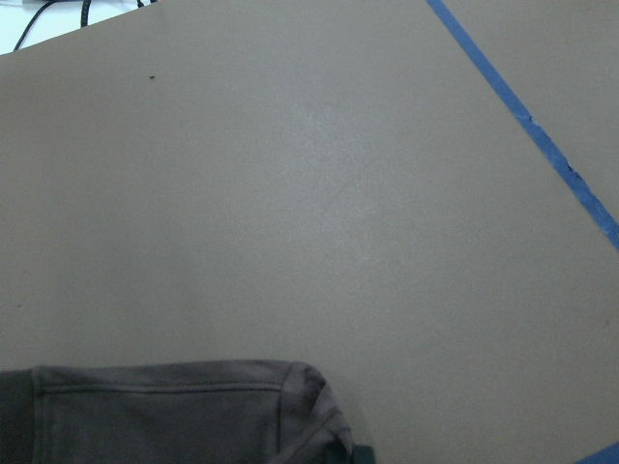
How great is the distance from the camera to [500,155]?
0.901 feet

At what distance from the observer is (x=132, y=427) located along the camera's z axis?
0.225 metres

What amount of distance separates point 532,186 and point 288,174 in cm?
14.6

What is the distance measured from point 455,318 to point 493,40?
20.5 centimetres

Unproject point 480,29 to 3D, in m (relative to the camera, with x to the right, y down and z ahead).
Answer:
(0.122, -0.144, 0.321)

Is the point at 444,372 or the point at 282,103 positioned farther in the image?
the point at 282,103

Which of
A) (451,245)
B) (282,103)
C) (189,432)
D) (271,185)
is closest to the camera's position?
(189,432)

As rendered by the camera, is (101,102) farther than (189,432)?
Yes

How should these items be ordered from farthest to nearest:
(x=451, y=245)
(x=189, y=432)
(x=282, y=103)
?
(x=282, y=103)
(x=451, y=245)
(x=189, y=432)

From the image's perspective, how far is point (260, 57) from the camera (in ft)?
1.070

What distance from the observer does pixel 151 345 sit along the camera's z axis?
9.53 inches

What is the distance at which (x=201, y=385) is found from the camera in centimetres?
23.1

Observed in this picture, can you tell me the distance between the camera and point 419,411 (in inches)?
8.55

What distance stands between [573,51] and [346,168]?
0.180m

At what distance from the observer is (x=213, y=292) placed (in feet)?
0.827

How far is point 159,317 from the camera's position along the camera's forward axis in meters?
0.248

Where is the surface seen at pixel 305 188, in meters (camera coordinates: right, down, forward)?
(-0.003, -0.026, 0.276)

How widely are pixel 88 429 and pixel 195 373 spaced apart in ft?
0.194

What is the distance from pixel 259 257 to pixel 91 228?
0.357 feet

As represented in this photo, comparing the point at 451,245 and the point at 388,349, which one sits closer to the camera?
the point at 388,349

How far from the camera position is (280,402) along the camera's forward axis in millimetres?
223

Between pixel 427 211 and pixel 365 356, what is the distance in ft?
0.303

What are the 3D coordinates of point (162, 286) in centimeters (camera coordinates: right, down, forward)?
(-8.5, 3.2, 25.6)
